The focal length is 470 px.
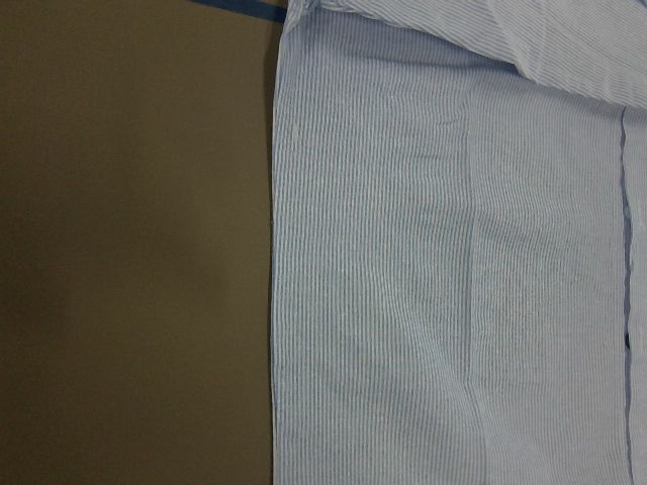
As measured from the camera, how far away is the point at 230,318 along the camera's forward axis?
25.8 cm

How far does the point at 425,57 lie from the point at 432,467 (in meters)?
0.257

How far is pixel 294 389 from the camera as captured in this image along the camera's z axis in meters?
0.265

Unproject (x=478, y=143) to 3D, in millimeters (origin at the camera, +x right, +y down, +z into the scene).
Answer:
(103, -67, 313)

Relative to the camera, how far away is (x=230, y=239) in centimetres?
26.1

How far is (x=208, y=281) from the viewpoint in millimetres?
256

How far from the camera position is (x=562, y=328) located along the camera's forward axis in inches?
12.74

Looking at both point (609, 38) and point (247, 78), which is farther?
point (609, 38)

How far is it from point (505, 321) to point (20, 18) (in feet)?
1.076

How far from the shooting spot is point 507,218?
0.312 meters

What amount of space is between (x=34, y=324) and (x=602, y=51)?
0.409 metres

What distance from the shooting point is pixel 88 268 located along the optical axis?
0.784 feet

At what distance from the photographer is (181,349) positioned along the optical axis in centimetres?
25.0

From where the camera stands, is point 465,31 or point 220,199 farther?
point 465,31

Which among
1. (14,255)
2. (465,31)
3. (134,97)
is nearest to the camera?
(14,255)

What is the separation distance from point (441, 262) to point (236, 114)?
6.05 inches

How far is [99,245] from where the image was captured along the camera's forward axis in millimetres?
241

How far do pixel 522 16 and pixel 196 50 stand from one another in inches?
8.47

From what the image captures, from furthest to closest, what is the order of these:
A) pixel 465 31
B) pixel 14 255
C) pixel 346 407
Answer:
pixel 465 31 > pixel 346 407 > pixel 14 255

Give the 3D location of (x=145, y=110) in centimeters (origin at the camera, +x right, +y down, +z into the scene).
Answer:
(-9.6, -7.2, 25.1)

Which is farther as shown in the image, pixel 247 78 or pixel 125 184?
pixel 247 78

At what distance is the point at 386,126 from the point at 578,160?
151mm

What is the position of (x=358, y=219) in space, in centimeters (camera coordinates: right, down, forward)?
(2.1, -1.5, 28.3)
